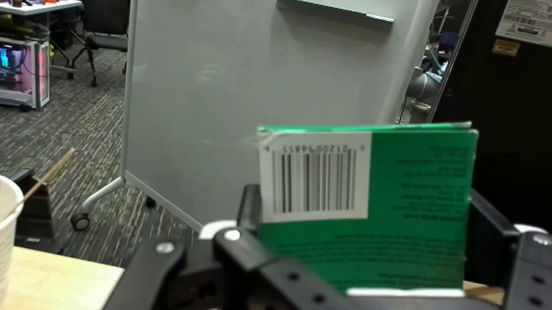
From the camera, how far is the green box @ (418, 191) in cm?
Around 14.7 cm.
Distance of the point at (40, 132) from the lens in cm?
Looks like 277.6 cm.
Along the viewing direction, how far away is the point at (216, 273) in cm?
11.1 cm.
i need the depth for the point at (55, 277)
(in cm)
About 33.8 cm.
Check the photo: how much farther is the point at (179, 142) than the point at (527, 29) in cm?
By about 105.2 cm.
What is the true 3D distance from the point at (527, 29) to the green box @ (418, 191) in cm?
It comes to 57.4 cm.
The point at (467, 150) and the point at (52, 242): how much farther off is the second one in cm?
by 162.8 cm
